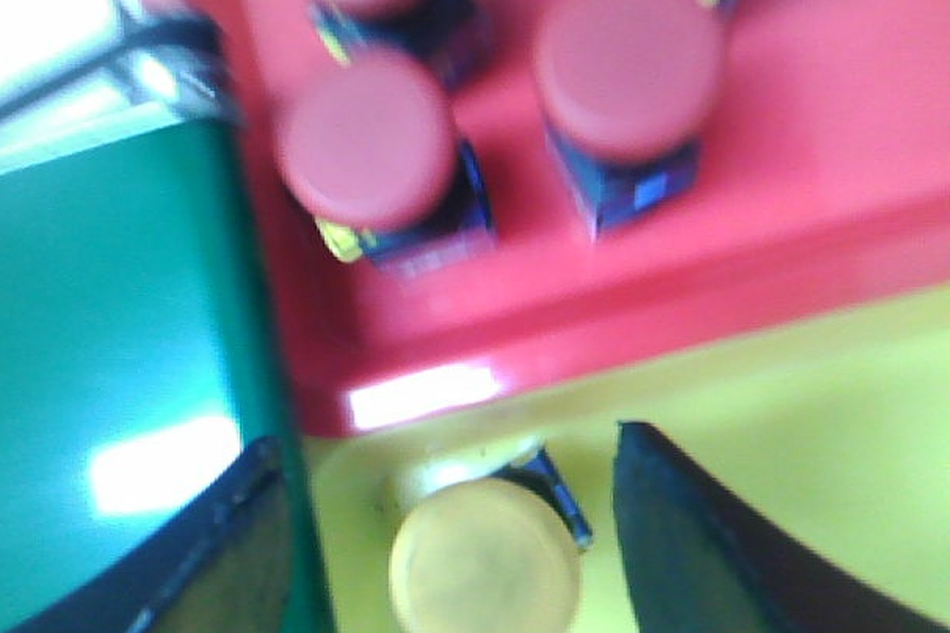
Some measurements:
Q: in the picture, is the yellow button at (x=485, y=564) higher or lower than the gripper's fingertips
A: Lower.
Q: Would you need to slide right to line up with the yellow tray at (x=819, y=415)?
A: Yes.
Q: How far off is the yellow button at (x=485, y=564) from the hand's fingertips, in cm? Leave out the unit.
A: 4.7
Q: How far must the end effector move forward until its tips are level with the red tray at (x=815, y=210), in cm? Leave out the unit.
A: 12.4
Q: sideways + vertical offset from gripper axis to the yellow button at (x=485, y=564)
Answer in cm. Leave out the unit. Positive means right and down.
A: 0.5, 3.7
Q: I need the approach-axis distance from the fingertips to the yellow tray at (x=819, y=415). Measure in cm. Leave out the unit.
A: 9.8
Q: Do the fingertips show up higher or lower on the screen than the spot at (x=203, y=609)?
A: Higher.
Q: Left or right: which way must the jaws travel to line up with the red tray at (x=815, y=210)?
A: right
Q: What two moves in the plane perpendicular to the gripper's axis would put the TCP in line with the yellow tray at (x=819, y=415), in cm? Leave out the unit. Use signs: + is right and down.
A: 10.4, 4.4
